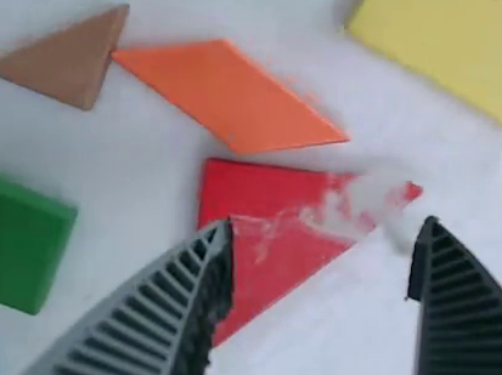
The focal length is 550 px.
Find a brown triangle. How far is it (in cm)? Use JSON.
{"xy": [60, 60], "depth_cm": 16.6}
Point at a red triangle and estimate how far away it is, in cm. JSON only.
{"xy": [261, 214], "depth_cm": 17.2}
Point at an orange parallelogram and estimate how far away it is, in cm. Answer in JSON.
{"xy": [230, 98], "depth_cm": 16.6}
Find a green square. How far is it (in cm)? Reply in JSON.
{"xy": [1, 238], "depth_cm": 16.9}
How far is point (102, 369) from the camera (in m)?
0.084
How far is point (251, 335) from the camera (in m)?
0.185
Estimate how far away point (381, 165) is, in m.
0.179
